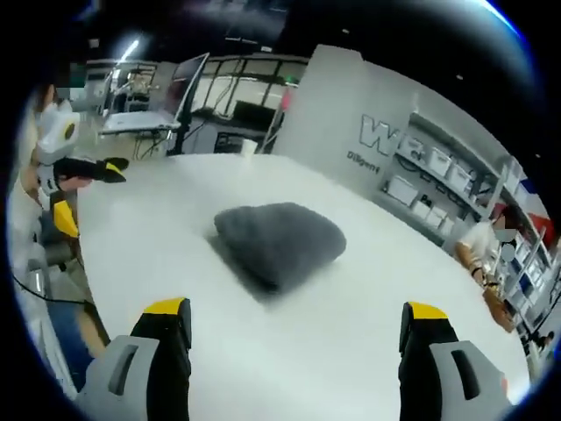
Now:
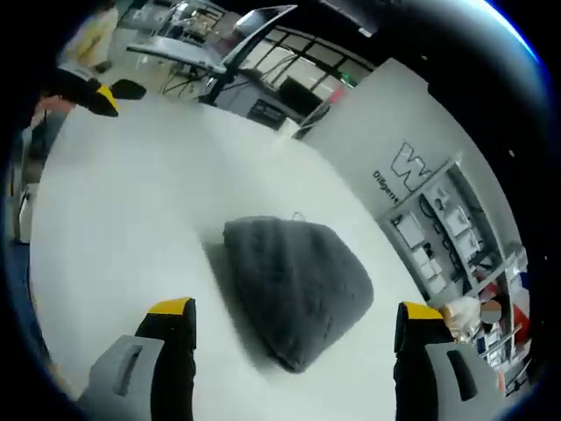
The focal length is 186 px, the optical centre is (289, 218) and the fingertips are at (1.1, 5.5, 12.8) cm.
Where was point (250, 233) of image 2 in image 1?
[229, 218]
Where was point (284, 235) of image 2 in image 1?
[254, 213]
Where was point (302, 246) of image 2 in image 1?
[271, 215]
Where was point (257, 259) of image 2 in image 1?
[235, 230]
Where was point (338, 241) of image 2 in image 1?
[302, 208]
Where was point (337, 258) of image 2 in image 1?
[301, 218]
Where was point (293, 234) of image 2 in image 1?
[262, 211]
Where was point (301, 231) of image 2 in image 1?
[268, 208]
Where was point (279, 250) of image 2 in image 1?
[251, 222]
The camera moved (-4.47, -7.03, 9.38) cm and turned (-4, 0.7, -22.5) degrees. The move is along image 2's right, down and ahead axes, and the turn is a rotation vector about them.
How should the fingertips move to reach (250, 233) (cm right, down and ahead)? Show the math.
Same point in image 1: (229, 218)
Lens distortion: small
Without the rotation = (229, 218) rotated by (4, -0.7, 22.5) degrees = (233, 182)
Shift in y = 182 - 233 = -51 px
Pixels from centre = 182 - 218 = -36 px
Depth = (focal length * move down - pixels from centre * move ahead) / shift = (186 * (-7.03) - (-36) * 9.38) / (-51) = (-1307.58 - (-337.68)) / (-51) = -969.9 / (-51) = 19.0 cm
Right of the camera = (x - centre x) * depth / focal length = (250 - 289) * 19.0 / 186 = -4.0 cm
Down from the camera = (y - centre y) * depth / focal length = (233 - 218) * 19.0 / 186 = 1.5 cm
Offset = (right, down, depth) - fingertips = (-4.0, 1.5, 19.0) - (1.1, 5.5, 12.8) = (-5.1, -4.0, 6.2) cm
Between the fingers? no
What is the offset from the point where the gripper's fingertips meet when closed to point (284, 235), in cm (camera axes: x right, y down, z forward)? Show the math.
Same point in image 1: (254, 213)
Lens distortion: small
Without the rotation = (254, 213) rotated by (4, -0.7, 22.5) degrees = (259, 187)
Shift in y = 187 - 235 = -48 px
Pixels from centre = 187 - 218 = -31 px
Depth = (focal length * move down - pixels from centre * move ahead) / shift = (186 * (-7.03) - (-31) * 9.38) / (-48) = (-1307.58 - (-290.78)) / (-48) = -1016.8 / (-48) = 21.2 cm
Right of the camera = (x - centre x) * depth / focal length = (284 - 289) * 21.2 / 186 = -0.6 cm
Down from the camera = (y - centre y) * depth / focal length = (235 - 218) * 21.2 / 186 = 1.9 cm
Offset = (right, down, depth) - fingertips = (-0.6, 1.9, 21.2) - (1.1, 5.5, 12.8) = (-1.7, -3.6, 8.4) cm
Between the fingers? no
